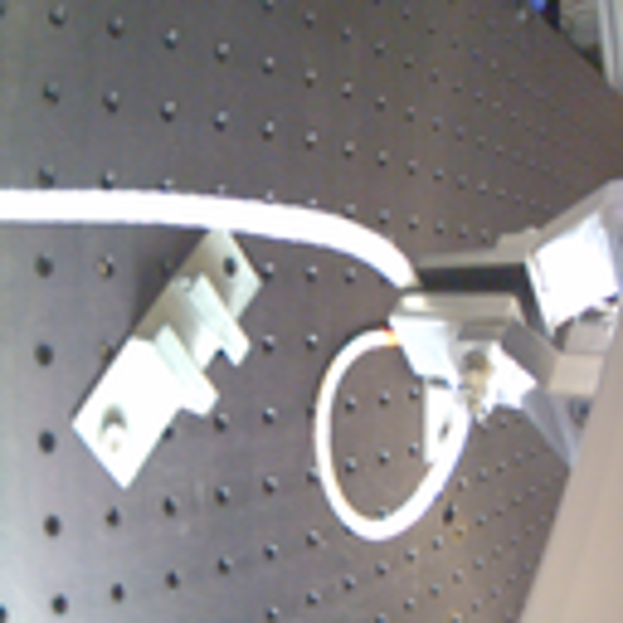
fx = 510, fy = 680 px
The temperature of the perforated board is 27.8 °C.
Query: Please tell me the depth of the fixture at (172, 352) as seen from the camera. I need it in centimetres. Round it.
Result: About 18 cm.
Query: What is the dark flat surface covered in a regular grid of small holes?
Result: A perforated mounting board
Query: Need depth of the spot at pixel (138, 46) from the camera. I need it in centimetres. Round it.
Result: About 19 cm.
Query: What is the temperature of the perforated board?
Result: 27.8 °C
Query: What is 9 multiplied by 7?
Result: Nine multiplied by seven is 63.
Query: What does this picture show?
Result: A dark board with rows of holes holds a pale bracket with two raised ridges, beside a metal assembly with white cabling.
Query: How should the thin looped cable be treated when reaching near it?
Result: Avoid snagging or pulling it
